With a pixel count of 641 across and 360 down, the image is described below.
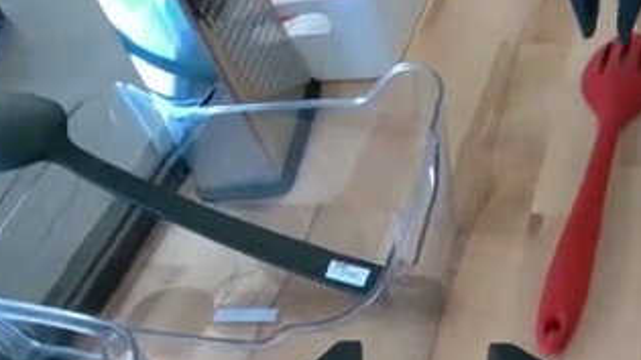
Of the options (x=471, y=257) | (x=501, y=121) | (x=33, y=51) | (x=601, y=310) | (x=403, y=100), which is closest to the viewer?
(x=601, y=310)

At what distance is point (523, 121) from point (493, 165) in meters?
0.046

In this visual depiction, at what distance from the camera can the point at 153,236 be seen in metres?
0.496

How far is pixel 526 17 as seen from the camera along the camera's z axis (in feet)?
1.767

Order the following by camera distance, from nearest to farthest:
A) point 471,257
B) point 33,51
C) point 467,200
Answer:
point 471,257 < point 467,200 < point 33,51

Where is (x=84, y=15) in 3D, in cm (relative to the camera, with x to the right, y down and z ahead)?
(-102.2, -70.9, 303.7)

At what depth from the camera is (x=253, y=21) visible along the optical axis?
47.8 centimetres

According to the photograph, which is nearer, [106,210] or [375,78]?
[106,210]

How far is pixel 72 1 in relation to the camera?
319.0 cm

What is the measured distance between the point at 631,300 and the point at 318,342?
175mm

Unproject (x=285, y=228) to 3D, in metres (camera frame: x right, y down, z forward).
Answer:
(-0.023, 0.034, 0.456)

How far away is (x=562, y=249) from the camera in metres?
0.358

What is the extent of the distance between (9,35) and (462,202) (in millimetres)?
3188

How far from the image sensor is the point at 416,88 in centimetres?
52.0

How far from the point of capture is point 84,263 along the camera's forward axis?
0.470 metres

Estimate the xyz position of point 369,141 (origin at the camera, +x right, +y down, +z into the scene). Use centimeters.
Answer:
(3.7, -2.8, 49.4)

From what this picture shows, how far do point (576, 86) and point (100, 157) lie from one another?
1.064ft

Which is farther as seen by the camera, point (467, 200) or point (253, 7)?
point (253, 7)

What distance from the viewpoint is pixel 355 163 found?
18.98 inches

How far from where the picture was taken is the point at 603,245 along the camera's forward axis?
0.361 m

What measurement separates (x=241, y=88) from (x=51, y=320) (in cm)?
19.8

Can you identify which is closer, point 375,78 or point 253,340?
point 253,340

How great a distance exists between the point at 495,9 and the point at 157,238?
0.332 meters
